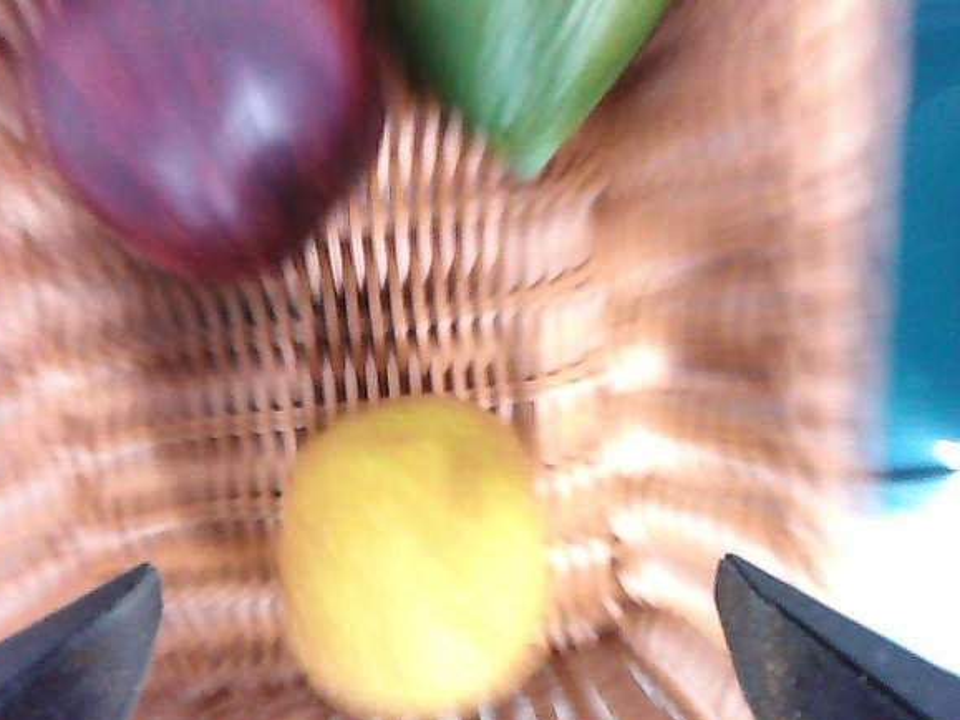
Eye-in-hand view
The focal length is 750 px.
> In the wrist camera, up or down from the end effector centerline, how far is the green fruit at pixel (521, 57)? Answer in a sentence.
In the eye-in-hand camera, the up/down gap between the gripper's aim and the green fruit at pixel (521, 57) is 8.0 cm up.
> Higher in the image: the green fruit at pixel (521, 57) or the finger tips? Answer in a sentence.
In the image, the green fruit at pixel (521, 57) appears higher than the finger tips.
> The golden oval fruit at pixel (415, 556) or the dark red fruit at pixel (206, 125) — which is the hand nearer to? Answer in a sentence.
Out of the golden oval fruit at pixel (415, 556) and the dark red fruit at pixel (206, 125), the TCP is closer to the golden oval fruit.
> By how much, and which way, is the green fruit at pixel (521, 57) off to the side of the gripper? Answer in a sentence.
The arm's lateral step to align the jaws with the green fruit at pixel (521, 57) is 1.2 cm to the right.
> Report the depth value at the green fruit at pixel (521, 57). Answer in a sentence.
The camera's distance to the green fruit at pixel (521, 57) comes out to 12.3 cm.
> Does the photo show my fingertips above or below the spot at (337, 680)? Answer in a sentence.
In the photo, the fingertips are above the spot at (337, 680).
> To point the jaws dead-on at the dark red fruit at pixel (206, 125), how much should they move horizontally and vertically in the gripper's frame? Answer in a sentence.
Aligning the claw with the dark red fruit at pixel (206, 125) in the tool frame takes 3.6 cm to the left and 7.0 cm up.
